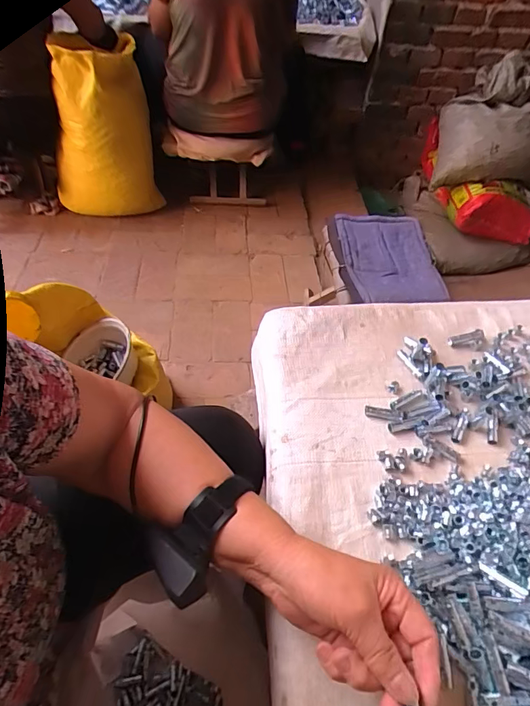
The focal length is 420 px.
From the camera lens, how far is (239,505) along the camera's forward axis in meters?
0.362

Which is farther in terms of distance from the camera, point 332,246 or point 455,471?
point 332,246

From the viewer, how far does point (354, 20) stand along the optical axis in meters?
1.657

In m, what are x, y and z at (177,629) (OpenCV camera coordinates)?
(-0.139, 0.437, 0.668)

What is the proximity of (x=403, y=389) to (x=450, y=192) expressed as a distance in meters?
1.673

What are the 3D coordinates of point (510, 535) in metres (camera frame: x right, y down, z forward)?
(0.235, 0.175, 0.404)

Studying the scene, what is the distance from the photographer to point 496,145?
1688mm

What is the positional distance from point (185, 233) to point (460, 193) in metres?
1.197

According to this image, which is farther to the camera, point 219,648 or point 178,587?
point 219,648

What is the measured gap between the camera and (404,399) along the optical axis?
0.514m

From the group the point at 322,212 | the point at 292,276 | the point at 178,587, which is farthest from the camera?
the point at 322,212

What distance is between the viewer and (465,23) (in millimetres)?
1789

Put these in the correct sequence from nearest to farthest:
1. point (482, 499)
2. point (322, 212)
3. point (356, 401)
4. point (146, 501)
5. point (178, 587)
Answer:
1. point (178, 587)
2. point (146, 501)
3. point (482, 499)
4. point (356, 401)
5. point (322, 212)

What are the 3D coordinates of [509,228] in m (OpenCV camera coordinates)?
(1.020, -0.519, 1.762)

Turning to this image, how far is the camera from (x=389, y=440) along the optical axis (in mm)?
485

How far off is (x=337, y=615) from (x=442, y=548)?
166 mm

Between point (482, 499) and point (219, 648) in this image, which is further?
point (219, 648)

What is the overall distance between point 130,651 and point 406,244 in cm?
105.4

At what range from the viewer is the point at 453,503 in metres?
0.436

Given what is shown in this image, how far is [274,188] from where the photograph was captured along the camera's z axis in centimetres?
155.4

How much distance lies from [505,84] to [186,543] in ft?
7.353

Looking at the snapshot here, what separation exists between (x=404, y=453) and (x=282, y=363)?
178 millimetres

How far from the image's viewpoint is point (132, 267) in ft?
4.471
